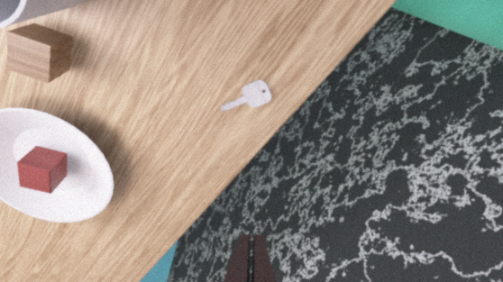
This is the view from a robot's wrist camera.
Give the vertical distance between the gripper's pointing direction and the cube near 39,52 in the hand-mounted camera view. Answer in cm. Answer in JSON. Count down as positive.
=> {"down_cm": -2.5}
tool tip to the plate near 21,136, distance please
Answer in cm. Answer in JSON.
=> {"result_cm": 35.1}
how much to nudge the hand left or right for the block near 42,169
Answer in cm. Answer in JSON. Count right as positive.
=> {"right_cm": -23.2}
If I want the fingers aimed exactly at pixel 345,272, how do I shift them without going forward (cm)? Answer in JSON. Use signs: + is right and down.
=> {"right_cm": 14.9, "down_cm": 33.9}
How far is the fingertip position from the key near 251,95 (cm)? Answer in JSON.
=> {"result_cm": 21.0}
